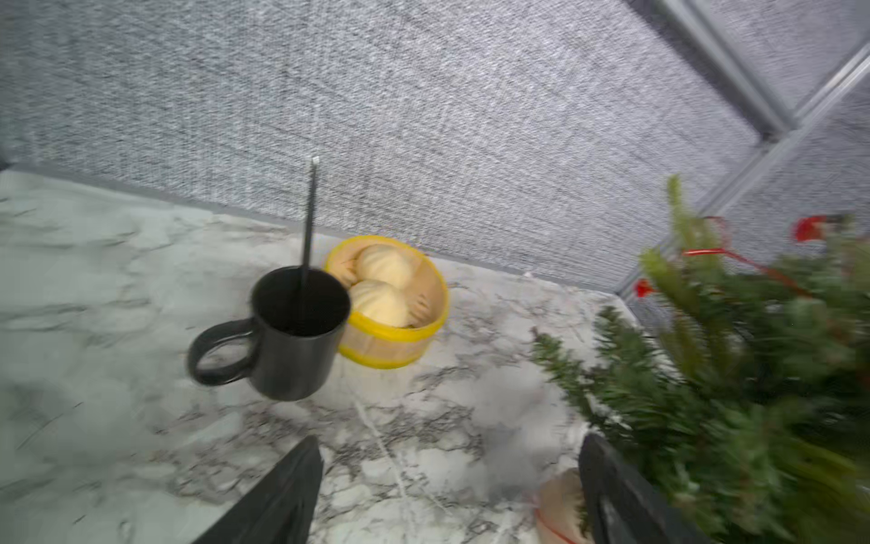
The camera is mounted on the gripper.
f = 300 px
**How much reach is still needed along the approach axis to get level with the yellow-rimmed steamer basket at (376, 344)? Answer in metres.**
Approx. 0.204 m.

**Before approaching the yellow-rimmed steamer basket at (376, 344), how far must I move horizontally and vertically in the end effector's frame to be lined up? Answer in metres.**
0.075 m left; 0.124 m down.

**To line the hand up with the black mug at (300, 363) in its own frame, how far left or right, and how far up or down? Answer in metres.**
0.122 m left; 0.089 m down.

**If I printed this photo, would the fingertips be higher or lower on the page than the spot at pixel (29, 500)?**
Higher.

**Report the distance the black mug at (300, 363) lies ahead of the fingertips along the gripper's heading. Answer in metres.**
Approx. 0.136 m.

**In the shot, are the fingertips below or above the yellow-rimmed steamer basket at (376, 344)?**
Below.

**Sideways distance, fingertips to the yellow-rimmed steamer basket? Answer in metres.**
0.075 m left.

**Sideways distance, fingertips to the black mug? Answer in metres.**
0.122 m left.

